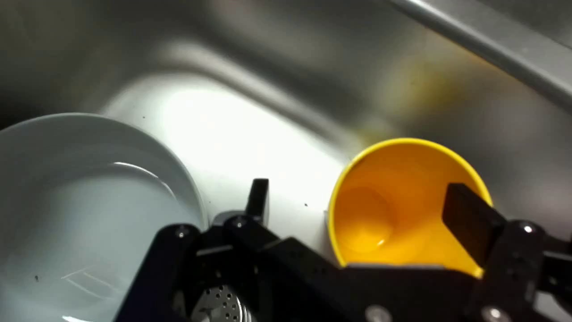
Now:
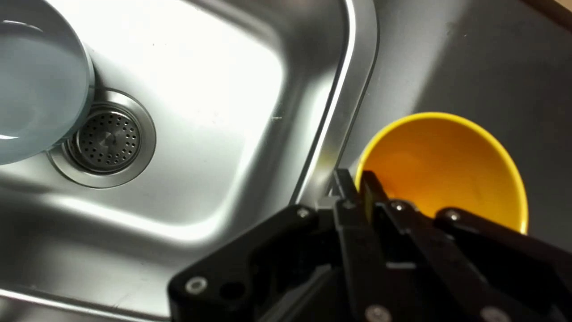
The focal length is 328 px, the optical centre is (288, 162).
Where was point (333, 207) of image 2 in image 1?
on the gripper
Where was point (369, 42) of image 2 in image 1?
out of view
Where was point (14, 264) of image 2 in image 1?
out of view
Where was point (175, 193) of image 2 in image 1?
out of view
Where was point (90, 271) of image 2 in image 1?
out of view
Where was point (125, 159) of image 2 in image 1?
out of view
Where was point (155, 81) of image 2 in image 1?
hidden
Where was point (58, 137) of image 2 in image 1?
out of view
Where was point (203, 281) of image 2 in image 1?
on the gripper
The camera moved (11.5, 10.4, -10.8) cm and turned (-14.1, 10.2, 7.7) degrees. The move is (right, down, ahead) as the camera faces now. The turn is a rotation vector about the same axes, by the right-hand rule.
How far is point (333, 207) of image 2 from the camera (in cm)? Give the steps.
Match in image 1: it moves with the camera, so can't triangulate
Depth by eye ≈ 12.8 cm
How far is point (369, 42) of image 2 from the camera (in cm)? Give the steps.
Match in image 1: out of view, so can't triangulate
Depth by eye ≈ 30.7 cm
